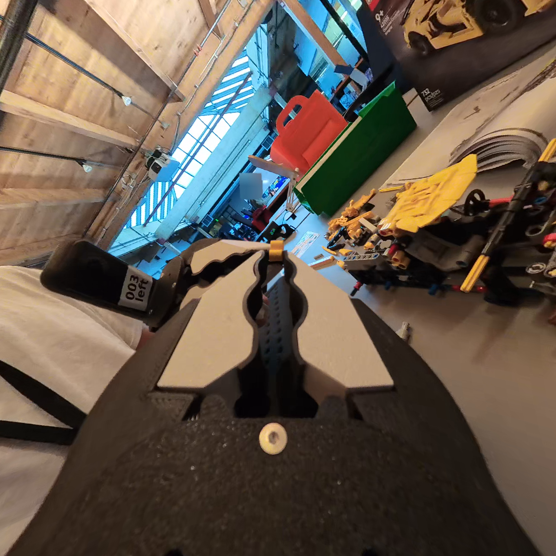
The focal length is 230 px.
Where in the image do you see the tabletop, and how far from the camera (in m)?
(481,376), 0.130 m

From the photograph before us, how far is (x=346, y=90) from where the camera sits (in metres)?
3.959

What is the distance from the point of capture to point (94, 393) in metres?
0.268

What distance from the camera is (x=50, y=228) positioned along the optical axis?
4.103 meters

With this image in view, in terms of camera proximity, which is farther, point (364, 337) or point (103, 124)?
point (103, 124)

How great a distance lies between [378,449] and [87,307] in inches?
16.83

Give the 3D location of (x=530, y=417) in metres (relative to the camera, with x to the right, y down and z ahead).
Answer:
(0.115, 0.063, 0.106)

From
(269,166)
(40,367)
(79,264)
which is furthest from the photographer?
(269,166)

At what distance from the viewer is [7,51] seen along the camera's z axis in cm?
180.9

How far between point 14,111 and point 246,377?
376.7 centimetres

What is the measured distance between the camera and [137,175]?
4720 mm

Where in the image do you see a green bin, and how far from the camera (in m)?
[355, 162], 0.523 m

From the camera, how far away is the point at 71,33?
248.4 centimetres

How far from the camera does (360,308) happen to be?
90 millimetres

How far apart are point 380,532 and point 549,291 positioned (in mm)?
151

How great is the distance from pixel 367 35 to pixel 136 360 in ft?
5.901

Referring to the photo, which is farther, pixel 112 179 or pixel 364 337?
pixel 112 179

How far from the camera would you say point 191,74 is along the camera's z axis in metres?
4.182

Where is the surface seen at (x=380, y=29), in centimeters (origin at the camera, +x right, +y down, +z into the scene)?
(19.5, -47.1, 44.1)

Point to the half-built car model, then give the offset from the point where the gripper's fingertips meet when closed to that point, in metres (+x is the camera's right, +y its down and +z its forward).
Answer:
[457, 240], offset (0.138, -0.013, 0.026)
